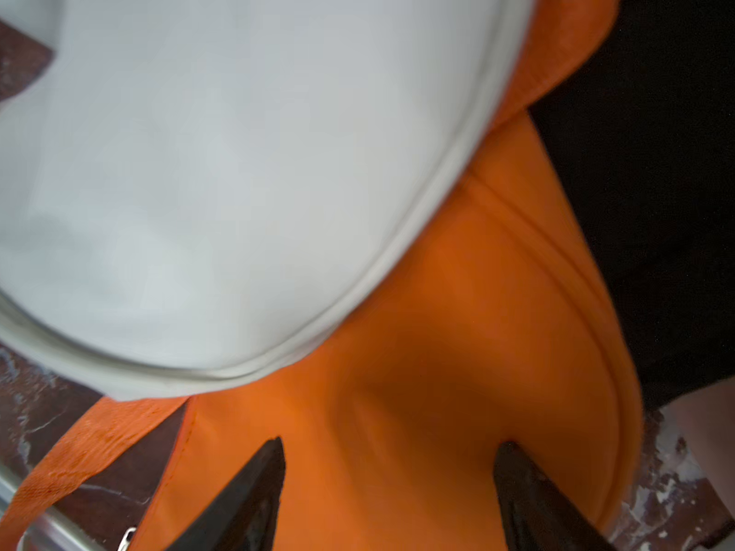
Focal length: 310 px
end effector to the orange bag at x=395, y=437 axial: 0.3 in
